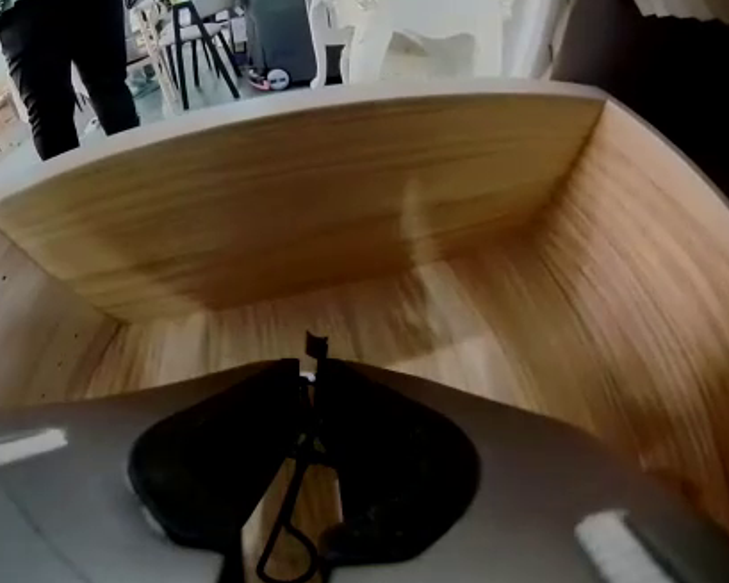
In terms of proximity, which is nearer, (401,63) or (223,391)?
(223,391)

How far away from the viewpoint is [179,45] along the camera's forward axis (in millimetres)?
832

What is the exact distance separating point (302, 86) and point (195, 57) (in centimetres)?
90.3

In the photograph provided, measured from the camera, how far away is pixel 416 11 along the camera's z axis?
392 millimetres

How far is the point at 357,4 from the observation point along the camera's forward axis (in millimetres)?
369

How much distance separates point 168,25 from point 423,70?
1.43 meters

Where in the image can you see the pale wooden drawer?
[284,236]

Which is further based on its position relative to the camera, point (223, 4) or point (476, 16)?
point (223, 4)

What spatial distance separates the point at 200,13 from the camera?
743 mm

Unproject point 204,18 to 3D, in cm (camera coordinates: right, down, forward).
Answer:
(-80.5, -141.9, 79.2)

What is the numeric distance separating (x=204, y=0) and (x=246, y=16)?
343 mm

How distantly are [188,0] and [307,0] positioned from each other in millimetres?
645

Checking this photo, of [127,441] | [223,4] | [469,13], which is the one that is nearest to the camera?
[127,441]

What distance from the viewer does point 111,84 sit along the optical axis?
0.52 metres

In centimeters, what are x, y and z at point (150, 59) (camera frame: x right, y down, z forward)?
(-110.1, -118.8, 79.1)

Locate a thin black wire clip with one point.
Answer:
[291,485]

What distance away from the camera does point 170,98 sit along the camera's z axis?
1065 mm

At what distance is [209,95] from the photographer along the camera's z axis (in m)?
1.27

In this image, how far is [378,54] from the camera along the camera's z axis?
45.8 cm
